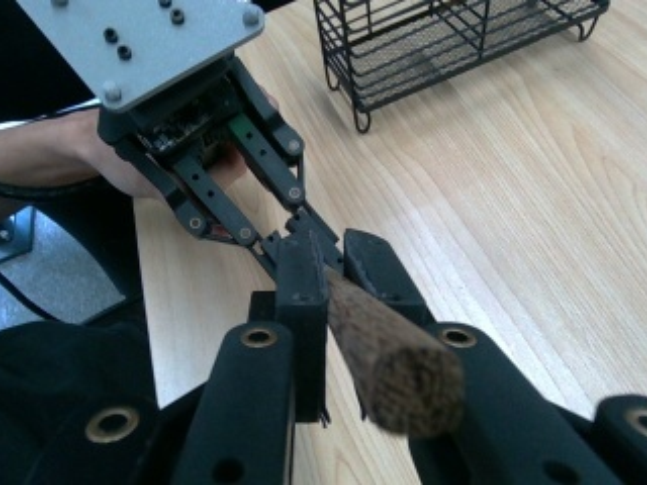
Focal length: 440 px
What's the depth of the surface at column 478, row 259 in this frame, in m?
Depth: 0.286 metres.
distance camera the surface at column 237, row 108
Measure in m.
That's 0.202 metres.
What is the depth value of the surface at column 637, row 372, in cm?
Around 23.7 centimetres.
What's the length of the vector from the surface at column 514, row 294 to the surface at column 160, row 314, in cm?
Just about 23.5 centimetres.
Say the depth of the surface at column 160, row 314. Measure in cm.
About 31.0 centimetres from the camera.
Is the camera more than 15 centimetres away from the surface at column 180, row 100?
yes
